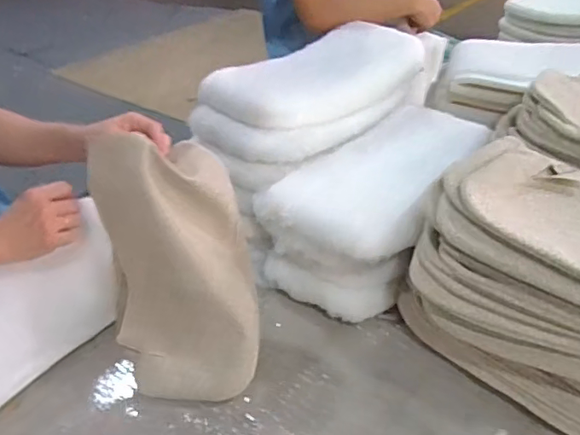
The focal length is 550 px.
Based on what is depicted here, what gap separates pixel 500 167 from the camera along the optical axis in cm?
76.8

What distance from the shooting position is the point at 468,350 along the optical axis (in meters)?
0.78

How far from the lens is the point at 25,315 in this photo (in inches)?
32.76

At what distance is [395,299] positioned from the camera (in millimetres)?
910

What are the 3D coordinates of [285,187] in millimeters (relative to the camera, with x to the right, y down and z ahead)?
(-7, -45, 818)

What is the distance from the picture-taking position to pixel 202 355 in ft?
2.67

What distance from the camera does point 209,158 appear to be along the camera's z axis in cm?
77.9

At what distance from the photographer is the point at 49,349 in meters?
0.86

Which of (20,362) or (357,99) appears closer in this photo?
(20,362)

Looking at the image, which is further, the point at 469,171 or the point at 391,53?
the point at 391,53

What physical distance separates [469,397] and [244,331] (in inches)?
13.70

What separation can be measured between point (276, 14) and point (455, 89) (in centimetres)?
48.4

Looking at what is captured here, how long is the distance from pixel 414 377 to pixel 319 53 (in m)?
0.61

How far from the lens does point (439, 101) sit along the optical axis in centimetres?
114.9

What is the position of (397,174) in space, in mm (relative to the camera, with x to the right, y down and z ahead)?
(175, -70, 885)

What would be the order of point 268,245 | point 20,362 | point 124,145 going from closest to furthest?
point 124,145 < point 20,362 < point 268,245

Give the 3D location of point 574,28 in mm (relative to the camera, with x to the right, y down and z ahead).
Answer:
(1042, -692, 2001)

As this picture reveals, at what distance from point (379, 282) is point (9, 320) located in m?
0.57

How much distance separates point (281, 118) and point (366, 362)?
1.393 ft

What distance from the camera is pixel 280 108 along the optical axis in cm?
93.7

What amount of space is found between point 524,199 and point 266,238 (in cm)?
42.9

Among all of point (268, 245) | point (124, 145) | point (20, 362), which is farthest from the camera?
point (268, 245)

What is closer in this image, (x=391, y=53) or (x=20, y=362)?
(x=20, y=362)
